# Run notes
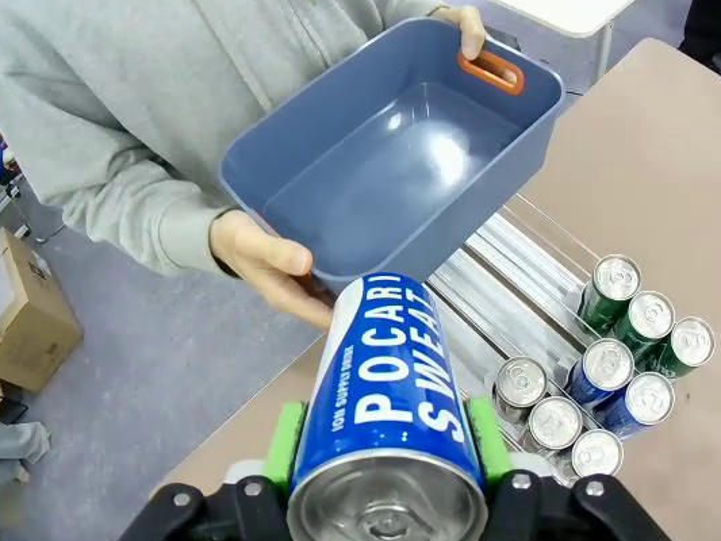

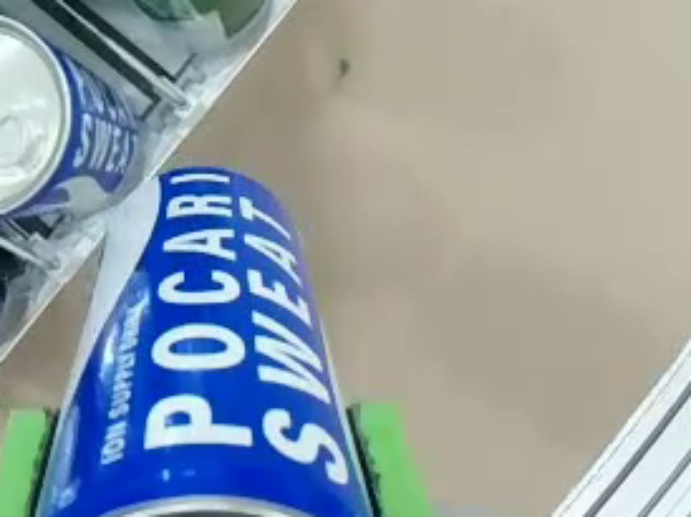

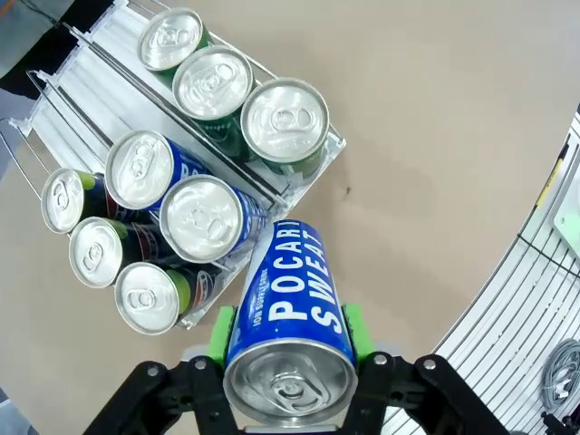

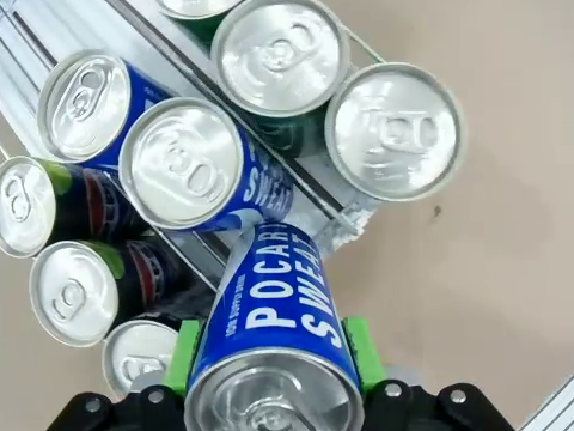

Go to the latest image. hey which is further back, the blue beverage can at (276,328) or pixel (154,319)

Pixel (154,319).

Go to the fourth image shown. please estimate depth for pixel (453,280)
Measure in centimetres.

About 29 cm.

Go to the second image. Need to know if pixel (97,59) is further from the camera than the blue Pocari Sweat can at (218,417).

Yes.

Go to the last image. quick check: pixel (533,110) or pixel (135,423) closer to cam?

Pixel (135,423).

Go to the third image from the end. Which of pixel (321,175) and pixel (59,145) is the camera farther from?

Pixel (321,175).

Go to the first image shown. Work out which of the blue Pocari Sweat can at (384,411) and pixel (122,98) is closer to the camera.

The blue Pocari Sweat can at (384,411).

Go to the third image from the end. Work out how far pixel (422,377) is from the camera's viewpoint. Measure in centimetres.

About 37 cm.

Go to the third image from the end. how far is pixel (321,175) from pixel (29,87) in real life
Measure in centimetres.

About 16 cm.

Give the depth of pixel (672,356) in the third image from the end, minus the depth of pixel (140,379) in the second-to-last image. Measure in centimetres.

28 cm.

